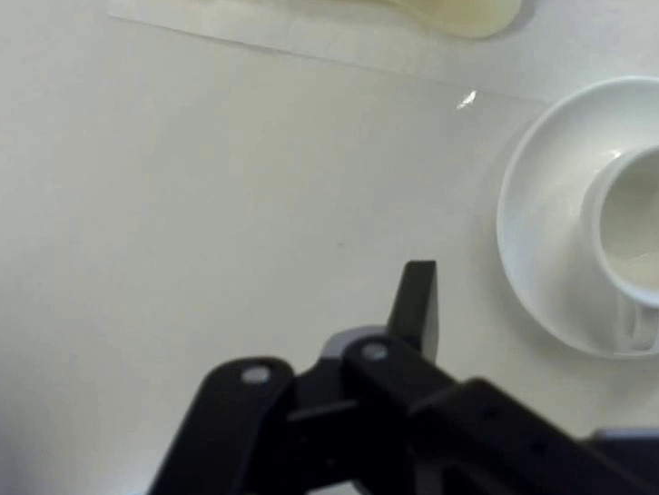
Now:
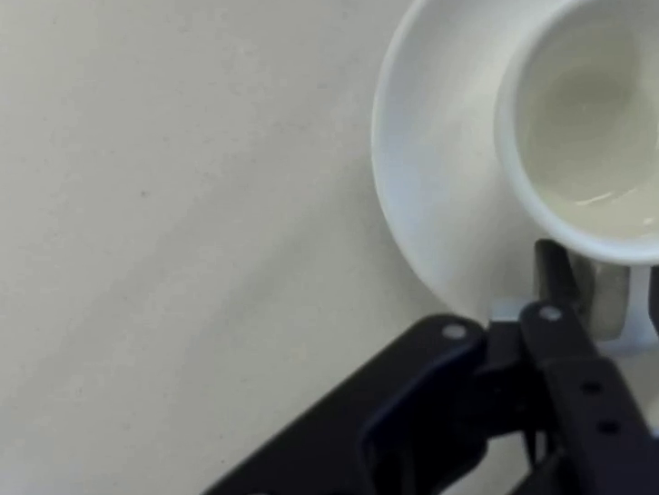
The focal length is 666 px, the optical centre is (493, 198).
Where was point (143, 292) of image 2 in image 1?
[337, 308]
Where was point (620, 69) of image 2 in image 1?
[654, 176]
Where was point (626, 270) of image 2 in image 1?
[657, 309]
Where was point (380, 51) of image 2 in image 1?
[495, 153]
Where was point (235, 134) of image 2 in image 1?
[400, 206]
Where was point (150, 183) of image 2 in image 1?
[344, 237]
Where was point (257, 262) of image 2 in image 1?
hidden
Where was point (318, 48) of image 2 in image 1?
[455, 151]
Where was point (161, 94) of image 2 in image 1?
[354, 180]
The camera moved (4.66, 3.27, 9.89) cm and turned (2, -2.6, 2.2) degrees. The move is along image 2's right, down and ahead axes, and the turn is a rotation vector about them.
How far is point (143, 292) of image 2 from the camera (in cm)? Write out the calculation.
In image 1: (337, 308)
Lens distortion: small
Corrected for the turn = (337, 308) rotated by (-2, 2.6, -2.2) degrees = (372, 336)
Disparity in x = 372 - 143 = 229 px
Pixels from centre = 372 - 493 = -121 px
Depth = (focal length * move right - pixels from centre * move ahead) / disparity = (666 * 4.66 - (-121) * 9.89) / 229 = (3103.56 - (-1196.69)) / 229 = 4300.25 / 229 = 18.8 cm
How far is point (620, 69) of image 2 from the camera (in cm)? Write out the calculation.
In image 1: (654, 176)
Lens distortion: small
Corrected for the turn = (654, 176) rotated by (-2, 2.6, -2.2) degrees = (686, 192)
Disparity in y = 192 - 69 = 123 px
Pixels from centre = 192 - 198 = -6 px
Depth = (focal length * move down - pixels from centre * move ahead) / disparity = (666 * 3.27 - (-6) * 9.89) / 123 = (2177.82 - (-59.34)) / 123 = 2237.16 / 123 = 18.2 cm
